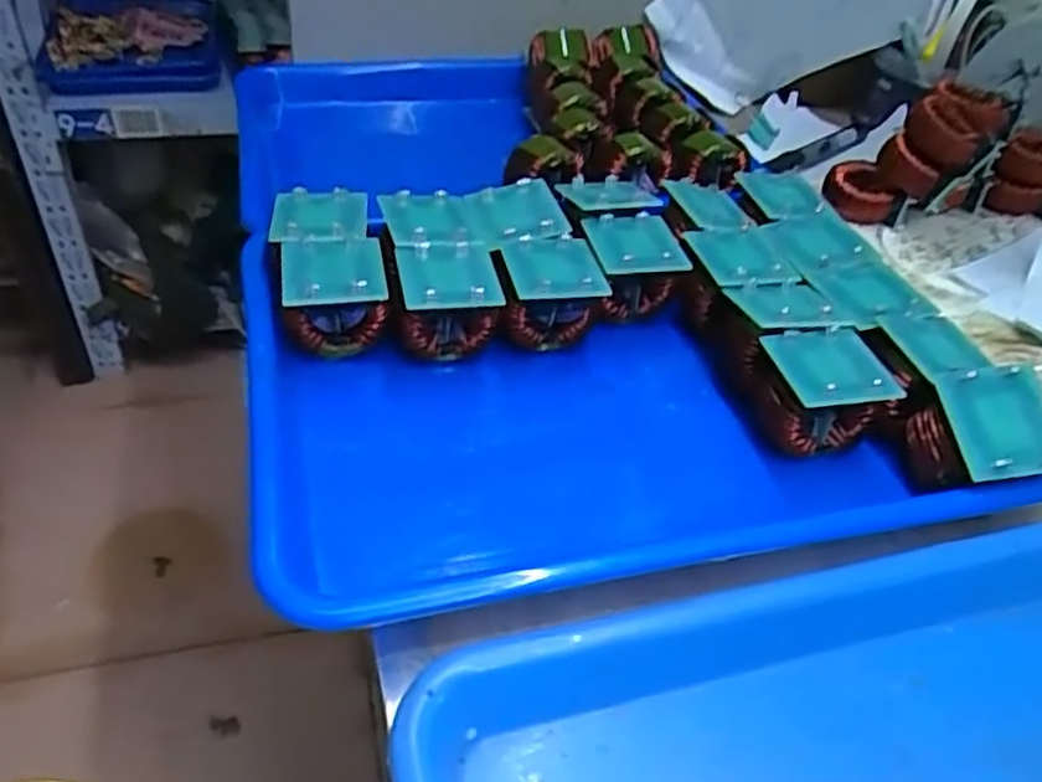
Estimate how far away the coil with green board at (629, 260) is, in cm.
42.4
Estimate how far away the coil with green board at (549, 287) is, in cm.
40.5
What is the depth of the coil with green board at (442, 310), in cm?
39.3
